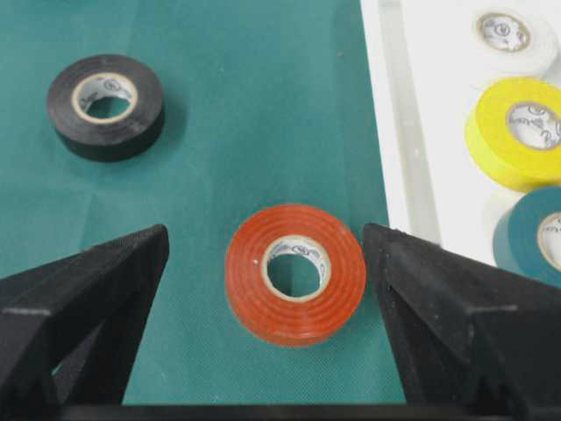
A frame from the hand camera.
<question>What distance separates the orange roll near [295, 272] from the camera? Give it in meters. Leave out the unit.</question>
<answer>0.310</answer>
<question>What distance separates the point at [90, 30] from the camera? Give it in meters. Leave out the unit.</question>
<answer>0.374</answer>
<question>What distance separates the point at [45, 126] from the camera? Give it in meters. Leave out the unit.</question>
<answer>0.339</answer>
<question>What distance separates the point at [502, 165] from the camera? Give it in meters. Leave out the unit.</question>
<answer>0.331</answer>
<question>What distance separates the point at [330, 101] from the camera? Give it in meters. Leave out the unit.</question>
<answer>0.364</answer>
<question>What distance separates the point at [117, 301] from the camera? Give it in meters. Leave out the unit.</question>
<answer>0.118</answer>
